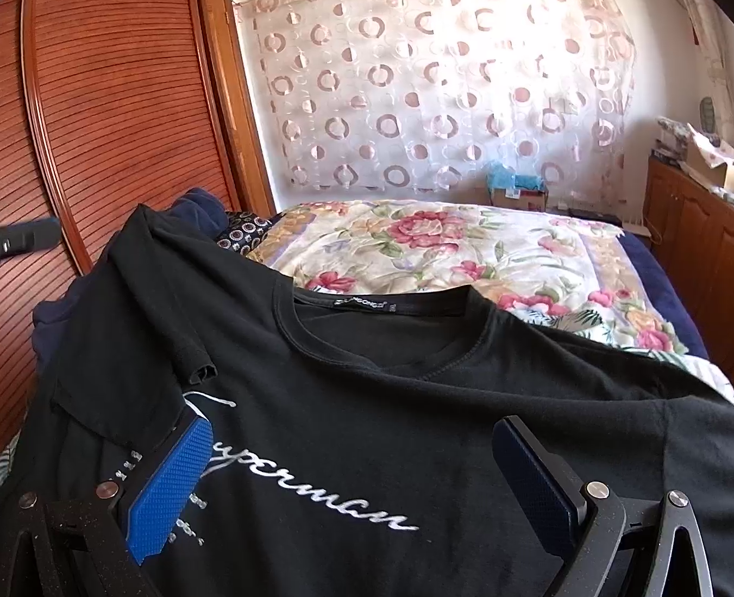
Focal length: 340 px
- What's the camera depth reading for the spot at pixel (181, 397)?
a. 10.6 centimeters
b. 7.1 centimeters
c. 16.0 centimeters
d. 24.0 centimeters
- d
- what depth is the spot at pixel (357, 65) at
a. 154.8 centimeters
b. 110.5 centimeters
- a
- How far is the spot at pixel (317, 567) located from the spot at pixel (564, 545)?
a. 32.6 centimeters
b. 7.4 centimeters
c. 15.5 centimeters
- c
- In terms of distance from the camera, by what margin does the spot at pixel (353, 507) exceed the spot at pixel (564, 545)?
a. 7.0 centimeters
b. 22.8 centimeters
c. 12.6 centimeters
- c
